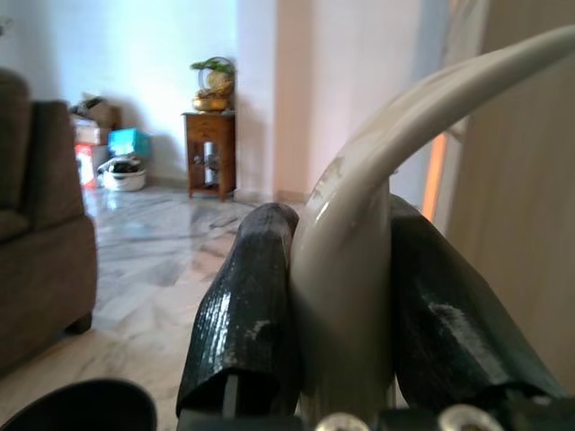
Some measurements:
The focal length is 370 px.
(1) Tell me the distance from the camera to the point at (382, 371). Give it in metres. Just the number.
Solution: 0.070
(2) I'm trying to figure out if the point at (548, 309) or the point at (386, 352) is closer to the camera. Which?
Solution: point at (386, 352)
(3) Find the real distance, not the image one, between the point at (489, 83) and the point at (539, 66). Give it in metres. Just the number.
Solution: 0.018
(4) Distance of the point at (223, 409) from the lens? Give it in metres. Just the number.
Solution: 0.091
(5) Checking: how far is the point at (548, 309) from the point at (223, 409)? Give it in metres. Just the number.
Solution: 0.918
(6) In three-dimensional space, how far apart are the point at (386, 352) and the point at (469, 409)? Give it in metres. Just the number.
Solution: 0.035
